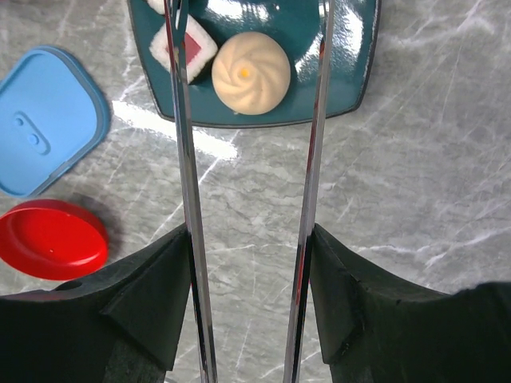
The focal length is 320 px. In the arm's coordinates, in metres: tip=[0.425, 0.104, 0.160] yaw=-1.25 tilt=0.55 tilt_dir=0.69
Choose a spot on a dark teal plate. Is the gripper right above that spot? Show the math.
Dark teal plate: at (291, 21)
Where the gripper would land: (292, 153)
Offset right in the image ~ -0.001 m
Offset up in the image ~ 0.104 m
Image right, in the arm's axes = (cos(yaw), sin(yaw)) = (cos(-1.25), sin(-1.25)) = (0.315, -0.949)
Image up, in the arm's axes = (-sin(yaw), cos(yaw)) = (0.949, 0.315)
Move = offset right * image right + offset up * image up = -0.001 * (0.315, -0.949) + 0.104 * (0.949, 0.315) = (0.098, 0.034) m
Goal = tip + move = (0.425, 0.104) + (0.098, 0.034) = (0.523, 0.138) m
Length of the move = sqrt(0.098**2 + 0.034**2) = 0.104 m
Lined up (within 0.02 m)? 0.104 >= 0.02, so no
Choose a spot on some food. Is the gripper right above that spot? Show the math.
Food: at (251, 64)
Where the gripper would land: (292, 153)
Offset right in the image ~ -0.025 m
Offset up in the image ~ 0.075 m
Image right, in the arm's axes = (cos(yaw), sin(yaw)) = (cos(-1.25), sin(-1.25)) = (0.315, -0.949)
Image up, in the arm's axes = (-sin(yaw), cos(yaw)) = (0.949, 0.315)
Move = offset right * image right + offset up * image up = -0.025 * (0.315, -0.949) + 0.075 * (0.949, 0.315) = (0.063, 0.047) m
Goal = tip + move = (0.425, 0.104) + (0.063, 0.047) = (0.488, 0.151) m
Length of the move = sqrt(0.063**2 + 0.047**2) = 0.079 m
Lined up (within 0.02 m)? 0.079 >= 0.02, so no
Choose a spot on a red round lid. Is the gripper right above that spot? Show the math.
Red round lid: at (53, 239)
Where the gripper would land: (292, 153)
Offset right in the image ~ -0.270 m
Offset up in the image ~ -0.111 m
Image right, in the arm's axes = (cos(yaw), sin(yaw)) = (cos(-1.25), sin(-1.25)) = (0.315, -0.949)
Image up, in the arm's axes = (-sin(yaw), cos(yaw)) = (0.949, 0.315)
Move = offset right * image right + offset up * image up = -0.270 * (0.315, -0.949) + (-0.111) * (0.949, 0.315) = (-0.190, 0.221) m
Goal = tip + move = (0.425, 0.104) + (-0.190, 0.221) = (0.235, 0.325) m
Length of the move = sqrt((-0.190)**2 + 0.221**2) = 0.291 m
Lined up (within 0.02 m)? 0.291 >= 0.02, so no
